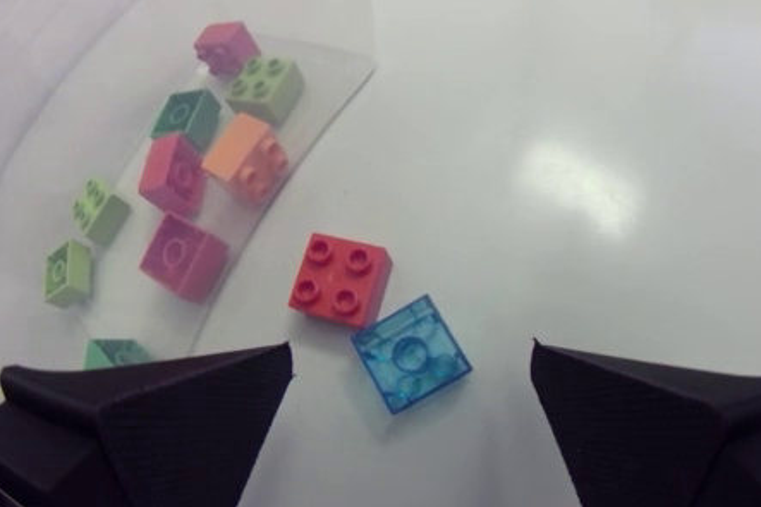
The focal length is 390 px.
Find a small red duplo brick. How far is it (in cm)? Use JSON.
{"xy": [340, 284], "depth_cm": 14.4}
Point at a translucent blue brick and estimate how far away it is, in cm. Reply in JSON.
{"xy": [413, 356], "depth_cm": 13.1}
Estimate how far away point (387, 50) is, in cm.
20.7
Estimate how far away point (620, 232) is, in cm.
15.6
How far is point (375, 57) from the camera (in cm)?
20.6
